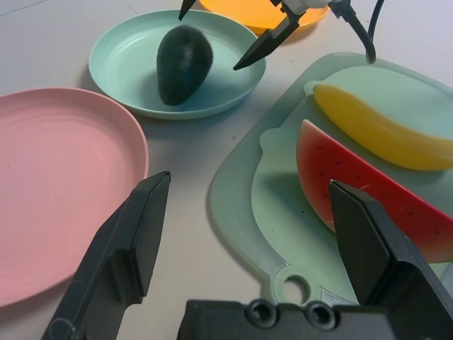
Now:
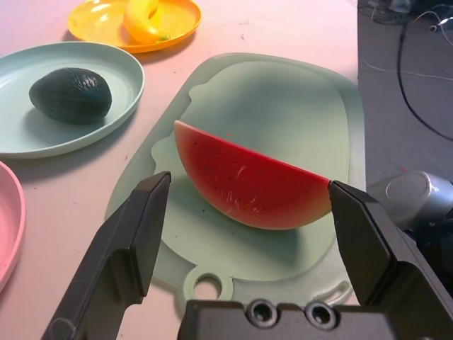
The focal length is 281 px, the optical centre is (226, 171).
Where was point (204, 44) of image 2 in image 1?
[325, 36]
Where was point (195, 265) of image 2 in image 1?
[287, 264]
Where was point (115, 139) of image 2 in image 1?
[226, 117]
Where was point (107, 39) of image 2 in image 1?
[233, 14]
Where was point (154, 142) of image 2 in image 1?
[263, 129]
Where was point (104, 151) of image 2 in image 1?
[215, 126]
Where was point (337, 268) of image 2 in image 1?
hidden
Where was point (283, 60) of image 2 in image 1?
[409, 73]
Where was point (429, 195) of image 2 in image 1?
out of view
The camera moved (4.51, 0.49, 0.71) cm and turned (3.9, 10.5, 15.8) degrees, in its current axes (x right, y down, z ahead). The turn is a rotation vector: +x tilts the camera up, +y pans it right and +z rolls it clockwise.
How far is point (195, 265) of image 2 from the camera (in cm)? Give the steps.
In image 1: (287, 264)
Lens distortion: small
Without the rotation = (287, 264) rotated by (-3.9, -10.5, -15.8) degrees = (261, 269)
Parallax in x = 261 − 195 = 66 px
Pixels from centre = 261 − 226 = 35 px
Depth = (focal length × move right − pixels from centre × move ahead) ÷ parallax = (281 × 4.51 − 35 × 0.71) ÷ 66 = (1267.31 − 24.85) ÷ 66 = 1242.46 ÷ 66 = 18.8 cm
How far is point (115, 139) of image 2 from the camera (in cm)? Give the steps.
In image 1: (226, 117)
Lens distortion: small
Without the rotation = (226, 117) rotated by (-3.9, -10.5, -15.8) degrees = (162, 145)
Parallax in x = 162 − 115 = 47 px
Pixels from centre = 162 − 226 = -64 px
Depth = (focal length × move right − pixels from centre × move ahead) ÷ parallax = (281 × 4.51 − (-64) × 0.71) ÷ 47 = (1267.31 − (-45.44)) ÷ 47 = 1312.75 ÷ 47 = 27.9 cm
